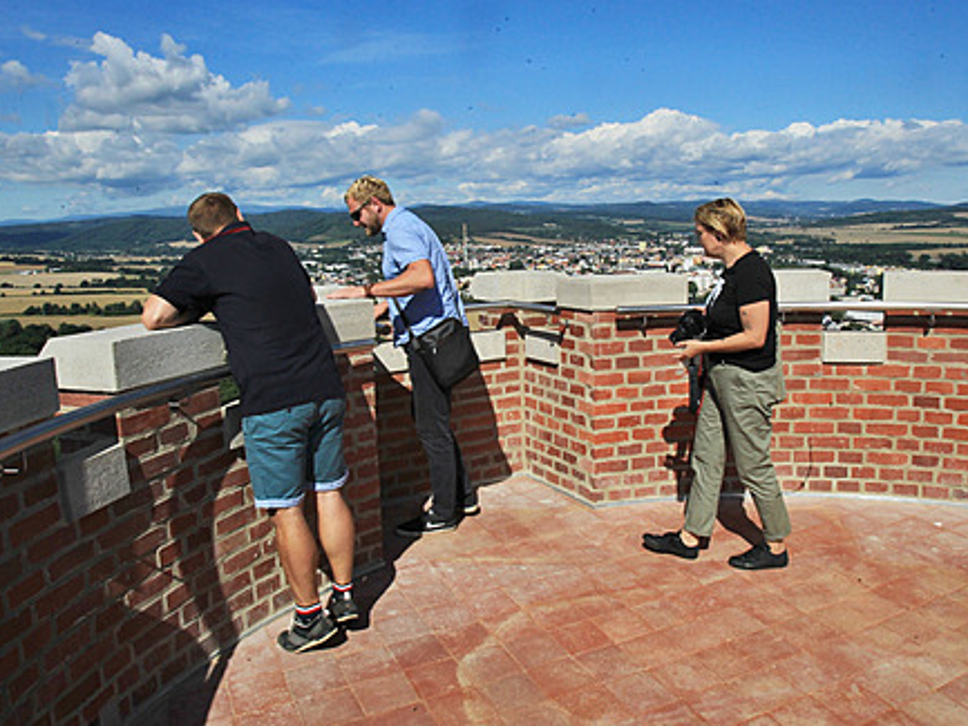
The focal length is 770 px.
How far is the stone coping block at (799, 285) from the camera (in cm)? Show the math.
Opposite edges: (777, 285), (831, 286)
Physical size: about 34.4 cm
Apparent size = sqrt((831 - 777)^2 + (286 - 285)^2) = 54 px
Depth = focal length * physical size / apparent size = 770 * 34.4 / 54 = 490.5 cm
